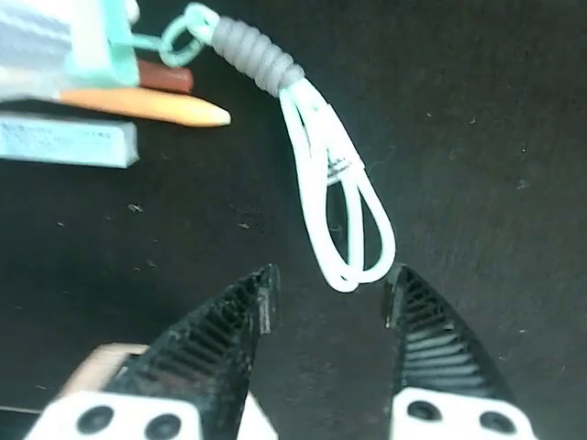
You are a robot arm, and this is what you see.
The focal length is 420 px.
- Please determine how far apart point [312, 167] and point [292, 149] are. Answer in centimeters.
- Approx. 1.8 centimeters
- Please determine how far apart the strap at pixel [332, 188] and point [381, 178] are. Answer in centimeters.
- Approx. 2.4 centimeters
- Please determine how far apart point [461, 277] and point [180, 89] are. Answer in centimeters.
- Approx. 16.9 centimeters
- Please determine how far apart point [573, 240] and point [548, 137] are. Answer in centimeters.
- Approx. 6.0 centimeters
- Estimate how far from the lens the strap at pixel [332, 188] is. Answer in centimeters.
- Approx. 20.3 centimeters
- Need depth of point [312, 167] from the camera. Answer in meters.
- Approx. 0.183 meters
